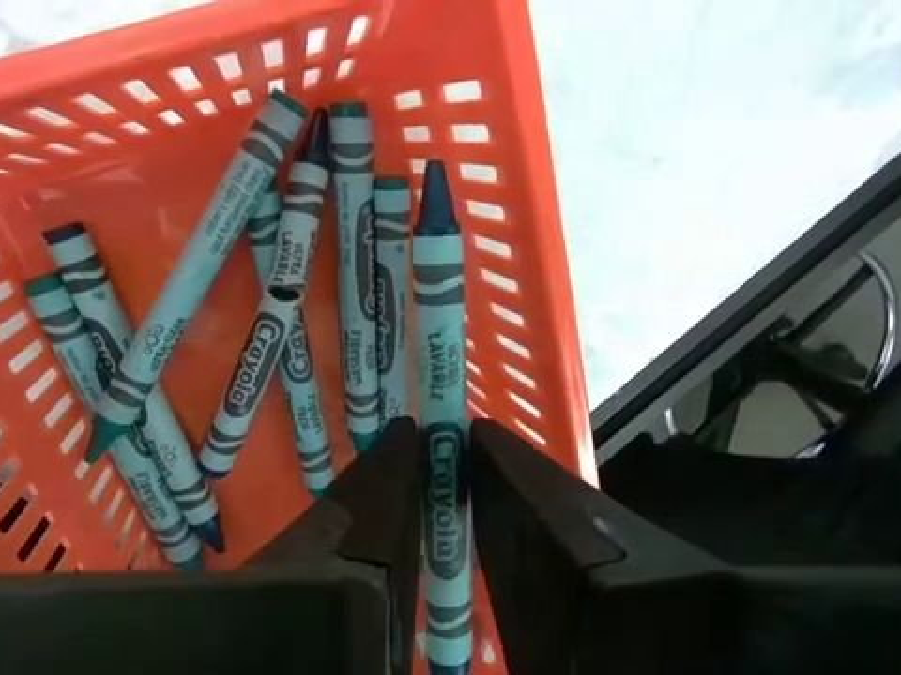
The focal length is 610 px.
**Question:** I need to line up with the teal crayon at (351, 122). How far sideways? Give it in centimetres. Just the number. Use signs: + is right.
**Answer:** -1.7

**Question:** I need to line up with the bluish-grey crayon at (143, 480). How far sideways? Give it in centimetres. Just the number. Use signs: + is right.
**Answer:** -6.4

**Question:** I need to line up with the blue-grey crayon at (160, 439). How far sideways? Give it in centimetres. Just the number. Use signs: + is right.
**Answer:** -5.9

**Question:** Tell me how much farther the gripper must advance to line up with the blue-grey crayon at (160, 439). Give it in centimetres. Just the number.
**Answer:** 1.9

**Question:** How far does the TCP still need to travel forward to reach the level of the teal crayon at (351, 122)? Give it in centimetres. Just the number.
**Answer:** 3.0

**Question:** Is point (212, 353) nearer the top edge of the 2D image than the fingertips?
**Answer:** yes

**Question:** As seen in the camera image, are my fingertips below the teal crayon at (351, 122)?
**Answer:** yes

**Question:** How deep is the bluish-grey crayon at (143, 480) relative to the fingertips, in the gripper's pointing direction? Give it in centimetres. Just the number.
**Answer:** 1.8

